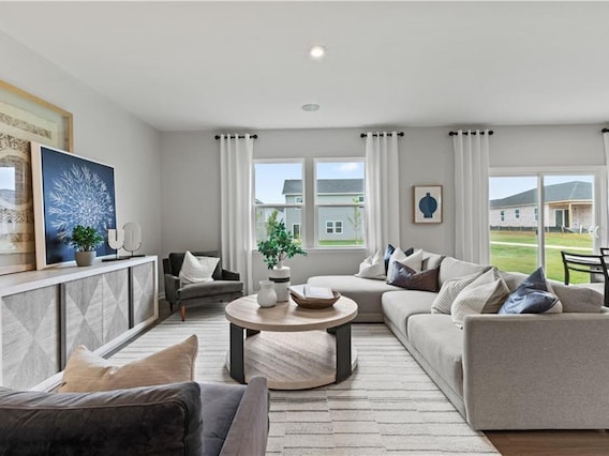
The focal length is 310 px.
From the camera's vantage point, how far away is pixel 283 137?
4.84m

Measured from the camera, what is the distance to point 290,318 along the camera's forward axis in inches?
90.7

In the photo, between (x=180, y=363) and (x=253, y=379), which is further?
(x=253, y=379)

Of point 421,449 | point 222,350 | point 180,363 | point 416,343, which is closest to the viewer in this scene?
point 180,363

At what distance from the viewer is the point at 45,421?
1.81 feet

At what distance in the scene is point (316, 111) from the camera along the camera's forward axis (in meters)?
4.04

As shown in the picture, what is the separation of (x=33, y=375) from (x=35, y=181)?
1.46 metres

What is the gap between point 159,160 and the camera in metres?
4.87

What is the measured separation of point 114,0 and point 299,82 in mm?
1688

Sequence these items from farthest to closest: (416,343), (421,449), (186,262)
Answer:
1. (186,262)
2. (416,343)
3. (421,449)

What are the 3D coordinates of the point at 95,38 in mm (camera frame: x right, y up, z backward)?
(-1619, 1478, -2412)

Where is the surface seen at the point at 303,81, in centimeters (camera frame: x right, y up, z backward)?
(-1, 150, -319)

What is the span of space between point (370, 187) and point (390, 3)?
282 centimetres

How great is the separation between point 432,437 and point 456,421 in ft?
0.73

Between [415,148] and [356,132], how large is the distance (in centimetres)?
94

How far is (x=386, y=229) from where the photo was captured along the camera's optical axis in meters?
4.73

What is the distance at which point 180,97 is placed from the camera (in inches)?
141

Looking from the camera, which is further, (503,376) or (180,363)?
(503,376)

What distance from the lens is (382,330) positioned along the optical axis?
3311mm

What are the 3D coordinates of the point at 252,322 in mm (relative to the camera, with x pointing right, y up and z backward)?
(-367, -668, -2201)

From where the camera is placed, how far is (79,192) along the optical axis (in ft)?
9.75

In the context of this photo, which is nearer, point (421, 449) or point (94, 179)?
point (421, 449)

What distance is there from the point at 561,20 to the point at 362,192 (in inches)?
115
